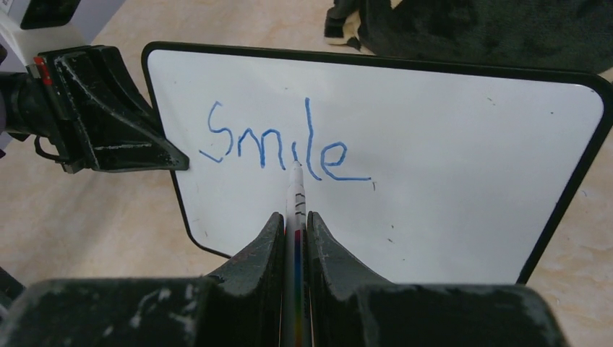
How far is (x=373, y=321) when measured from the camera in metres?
0.03

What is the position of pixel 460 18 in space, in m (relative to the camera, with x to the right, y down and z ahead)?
(0.138, -0.141, 0.278)

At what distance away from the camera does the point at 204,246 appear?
0.34 m

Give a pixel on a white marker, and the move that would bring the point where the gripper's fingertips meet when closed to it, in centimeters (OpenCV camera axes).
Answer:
[295,210], offset (-0.1, -0.5, -0.8)

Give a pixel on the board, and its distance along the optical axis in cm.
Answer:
(448, 187), 19.5 cm

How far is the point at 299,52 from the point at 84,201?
417 millimetres

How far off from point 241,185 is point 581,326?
12.22 inches

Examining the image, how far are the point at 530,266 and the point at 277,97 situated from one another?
0.652ft

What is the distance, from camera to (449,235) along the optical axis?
0.21m

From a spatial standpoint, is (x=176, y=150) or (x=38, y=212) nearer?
(x=176, y=150)

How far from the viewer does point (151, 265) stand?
376 mm

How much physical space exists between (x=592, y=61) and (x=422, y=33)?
14.3 cm

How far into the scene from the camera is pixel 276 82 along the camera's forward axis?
0.21 m

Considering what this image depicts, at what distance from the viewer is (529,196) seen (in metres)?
0.18

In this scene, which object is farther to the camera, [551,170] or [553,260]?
[553,260]

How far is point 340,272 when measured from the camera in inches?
3.05

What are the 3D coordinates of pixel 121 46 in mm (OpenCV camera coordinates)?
(-337, -235, 564)

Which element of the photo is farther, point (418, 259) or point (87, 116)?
point (87, 116)

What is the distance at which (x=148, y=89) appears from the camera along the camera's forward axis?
0.26m
